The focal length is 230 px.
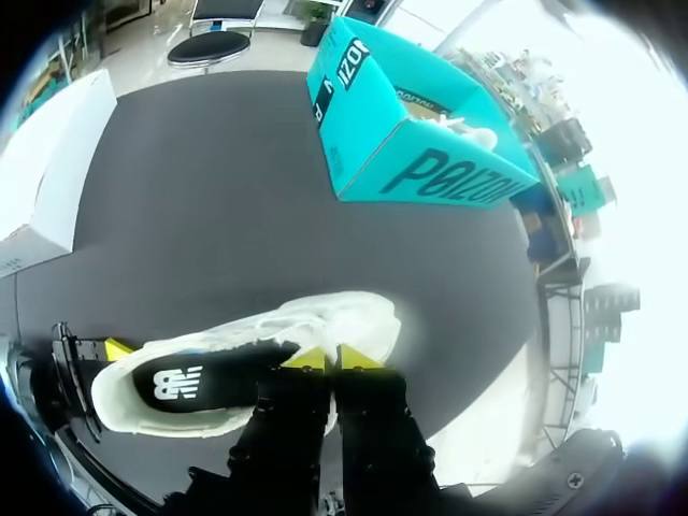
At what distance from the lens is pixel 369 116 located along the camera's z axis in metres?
0.19

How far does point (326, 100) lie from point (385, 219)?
0.20 meters

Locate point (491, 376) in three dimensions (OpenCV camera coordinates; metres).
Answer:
(0.321, 0.241, 0.344)

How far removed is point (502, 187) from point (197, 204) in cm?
48.7

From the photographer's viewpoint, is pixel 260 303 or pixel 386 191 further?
pixel 386 191

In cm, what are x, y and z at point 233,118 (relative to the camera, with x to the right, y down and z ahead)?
(-15.5, -21.2, 26.5)

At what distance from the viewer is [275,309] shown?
0.771ft

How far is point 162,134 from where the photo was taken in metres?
0.22

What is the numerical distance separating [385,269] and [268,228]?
0.518 ft

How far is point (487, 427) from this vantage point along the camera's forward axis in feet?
1.06

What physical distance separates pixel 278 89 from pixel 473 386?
2.113 feet

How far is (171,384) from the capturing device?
0.465ft

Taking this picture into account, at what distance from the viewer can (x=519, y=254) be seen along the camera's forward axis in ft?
1.58

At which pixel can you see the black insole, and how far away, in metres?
(177, 382), 0.145 metres

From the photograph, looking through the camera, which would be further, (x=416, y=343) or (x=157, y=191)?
(x=416, y=343)

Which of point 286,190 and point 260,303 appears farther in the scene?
point 286,190

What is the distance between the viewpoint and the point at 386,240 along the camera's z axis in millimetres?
308

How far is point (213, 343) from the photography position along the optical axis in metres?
0.17

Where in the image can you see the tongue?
(275,350)
